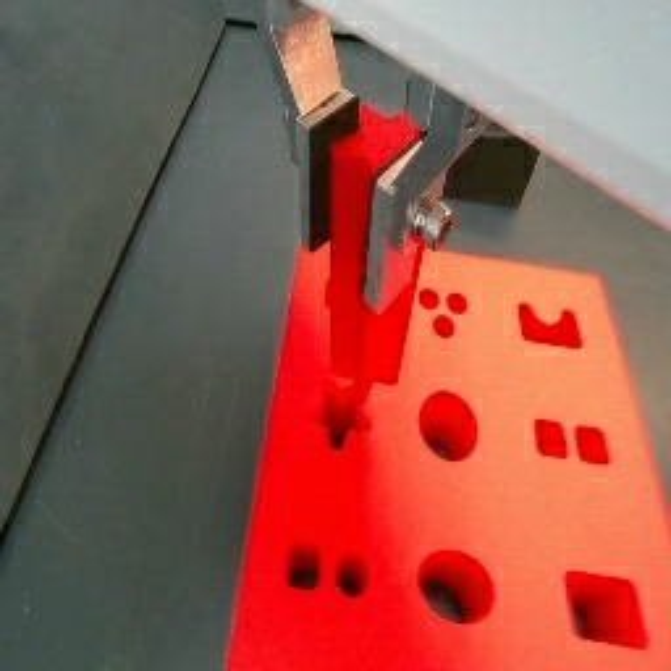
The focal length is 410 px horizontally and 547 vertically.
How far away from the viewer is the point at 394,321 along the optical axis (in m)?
0.172

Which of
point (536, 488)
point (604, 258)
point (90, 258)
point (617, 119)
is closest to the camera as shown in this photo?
point (617, 119)

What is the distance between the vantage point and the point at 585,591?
0.222 metres

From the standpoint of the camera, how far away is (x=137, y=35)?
0.424 meters

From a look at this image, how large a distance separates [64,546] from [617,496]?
0.333 metres

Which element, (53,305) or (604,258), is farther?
(604,258)

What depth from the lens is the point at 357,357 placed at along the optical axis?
0.592 ft

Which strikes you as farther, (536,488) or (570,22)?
(536,488)

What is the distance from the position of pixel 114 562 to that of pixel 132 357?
0.117 metres

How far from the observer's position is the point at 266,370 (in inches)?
12.56

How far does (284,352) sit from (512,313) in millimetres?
162

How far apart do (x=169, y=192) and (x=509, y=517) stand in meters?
0.368

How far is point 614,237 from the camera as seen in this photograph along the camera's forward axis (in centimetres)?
40.2

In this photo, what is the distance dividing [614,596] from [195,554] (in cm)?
23.9

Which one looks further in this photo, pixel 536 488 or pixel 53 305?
pixel 53 305

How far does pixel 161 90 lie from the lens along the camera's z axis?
43.9cm

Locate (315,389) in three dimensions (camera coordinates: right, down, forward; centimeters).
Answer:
(-0.7, 2.4, 25.6)

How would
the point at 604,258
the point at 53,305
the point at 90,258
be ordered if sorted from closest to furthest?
1. the point at 53,305
2. the point at 90,258
3. the point at 604,258

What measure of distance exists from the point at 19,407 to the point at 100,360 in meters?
0.059

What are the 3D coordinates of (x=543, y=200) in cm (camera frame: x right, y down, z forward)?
(22.5, -10.8, 42.3)

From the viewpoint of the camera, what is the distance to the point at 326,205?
14.5 cm

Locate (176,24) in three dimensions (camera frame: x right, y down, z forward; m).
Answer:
(-0.177, -0.277, 0.478)

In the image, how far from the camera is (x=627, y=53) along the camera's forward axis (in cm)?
5.8
